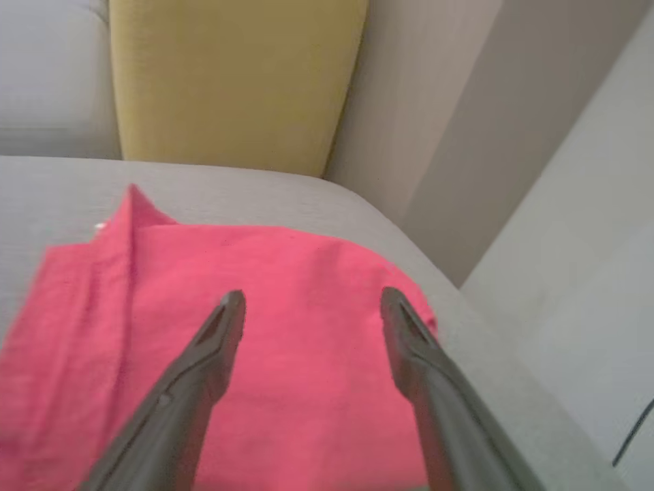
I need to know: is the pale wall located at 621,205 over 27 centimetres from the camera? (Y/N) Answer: Y
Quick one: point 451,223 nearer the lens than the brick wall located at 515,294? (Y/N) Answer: I don't see any brick wall in this image.
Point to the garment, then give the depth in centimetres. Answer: 253,326, 16 centimetres
